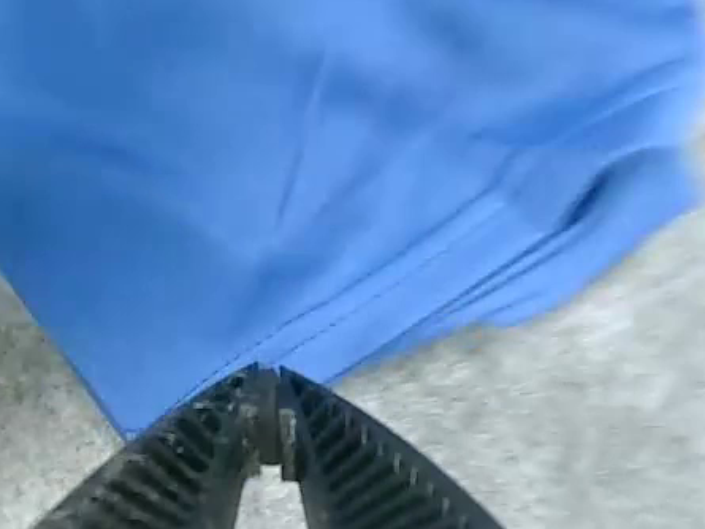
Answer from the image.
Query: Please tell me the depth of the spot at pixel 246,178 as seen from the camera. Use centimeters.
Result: 16.7cm
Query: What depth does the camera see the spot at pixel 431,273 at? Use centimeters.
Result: 17.2cm
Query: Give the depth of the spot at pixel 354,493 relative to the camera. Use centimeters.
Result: 10.2cm
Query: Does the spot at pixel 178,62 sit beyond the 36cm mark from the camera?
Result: No
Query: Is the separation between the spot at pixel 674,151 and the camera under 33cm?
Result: Yes
